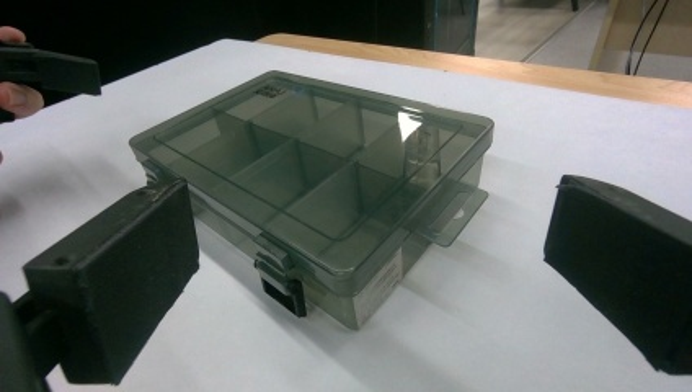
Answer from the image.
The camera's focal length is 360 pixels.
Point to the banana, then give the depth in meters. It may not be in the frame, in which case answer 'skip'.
skip
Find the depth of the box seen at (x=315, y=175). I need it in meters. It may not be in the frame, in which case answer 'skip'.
It's roughly 0.190m from the lens.
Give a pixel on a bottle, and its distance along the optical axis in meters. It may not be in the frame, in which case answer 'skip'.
skip
